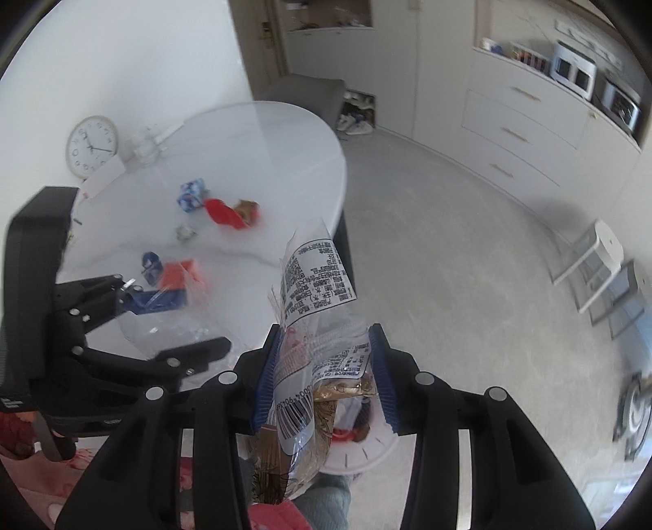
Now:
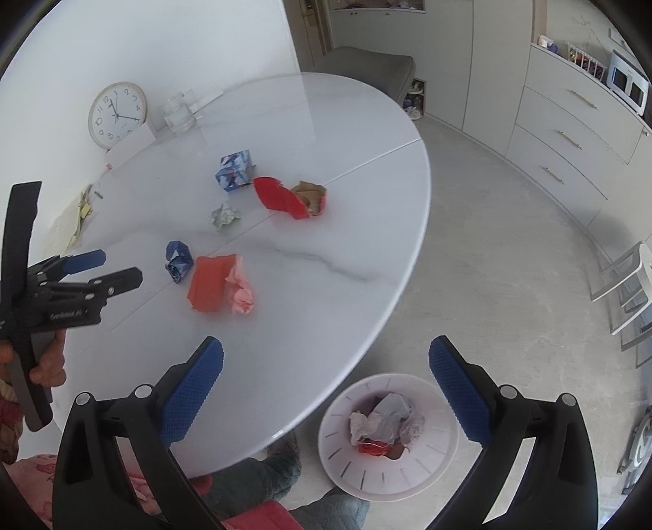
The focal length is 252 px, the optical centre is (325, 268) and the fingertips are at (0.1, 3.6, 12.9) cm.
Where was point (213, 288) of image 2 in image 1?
[177, 284]
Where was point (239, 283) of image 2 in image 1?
[196, 279]
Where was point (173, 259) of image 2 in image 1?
[148, 267]
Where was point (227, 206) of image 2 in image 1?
[187, 224]
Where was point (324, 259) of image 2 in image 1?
[257, 256]
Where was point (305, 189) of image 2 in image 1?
[243, 206]
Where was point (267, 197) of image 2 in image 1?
[216, 214]
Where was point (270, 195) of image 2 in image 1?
[217, 212]
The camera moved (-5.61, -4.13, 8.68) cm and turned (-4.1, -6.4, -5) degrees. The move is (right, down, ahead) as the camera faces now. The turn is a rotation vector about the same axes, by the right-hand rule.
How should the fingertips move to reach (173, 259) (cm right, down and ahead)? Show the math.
In image 1: (148, 267)
Lens distortion: too large to triangulate
Depth ≈ 29.4 cm
Right of the camera ≈ -20.4 cm
Down from the camera ≈ -1.1 cm
Offset = (right, down, depth) - fingertips = (-20.4, -1.1, 29.4) - (0.1, 3.6, 12.9) = (-20.5, -4.7, 16.5) cm
Between the fingers? no
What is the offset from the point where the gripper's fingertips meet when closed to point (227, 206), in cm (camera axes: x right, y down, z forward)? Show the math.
In image 1: (187, 224)
Lens distortion: too large to triangulate
Depth ≈ 32.4 cm
Right of the camera ≈ -13.5 cm
Down from the camera ≈ -8.5 cm
Offset = (right, down, depth) - fingertips = (-13.5, -8.5, 32.4) - (0.1, 3.6, 12.9) = (-13.6, -12.1, 19.5) cm
Between the fingers? no
